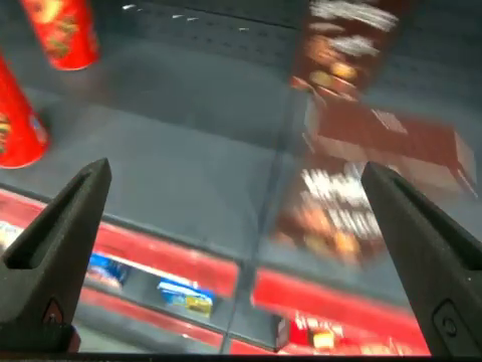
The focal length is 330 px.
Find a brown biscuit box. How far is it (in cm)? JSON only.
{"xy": [349, 29], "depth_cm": 36.2}
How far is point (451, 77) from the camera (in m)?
0.417
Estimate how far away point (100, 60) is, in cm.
45.6
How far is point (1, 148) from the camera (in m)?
0.330
